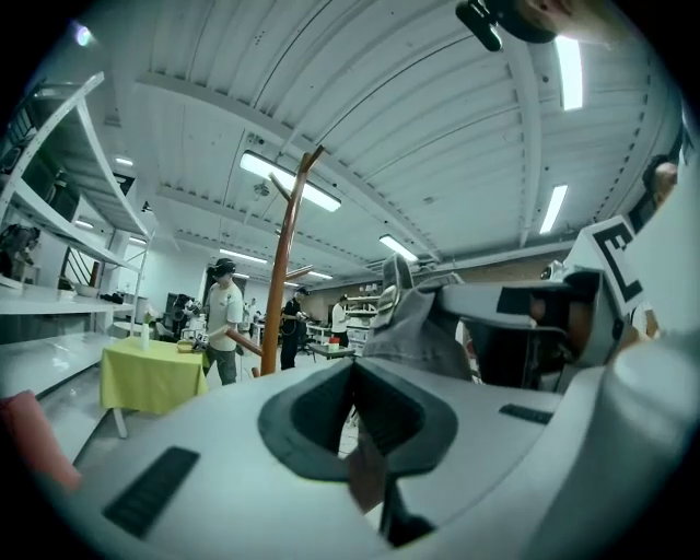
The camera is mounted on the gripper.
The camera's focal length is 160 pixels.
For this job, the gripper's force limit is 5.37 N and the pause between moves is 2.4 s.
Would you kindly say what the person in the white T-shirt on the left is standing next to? That person is standing next to the table with the cloth draped over it.
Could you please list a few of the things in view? Shelves, a wooden stand, people, ceiling lights, a covered table
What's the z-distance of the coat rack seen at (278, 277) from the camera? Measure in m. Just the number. 0.3
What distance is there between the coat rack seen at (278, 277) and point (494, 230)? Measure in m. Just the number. 3.7
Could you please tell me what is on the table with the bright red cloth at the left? The cloth on that table is actually yellow-green rather than red, and a white bottle-like item is among the things on it.
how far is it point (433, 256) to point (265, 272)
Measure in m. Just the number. 4.9
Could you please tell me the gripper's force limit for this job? 5.37 N
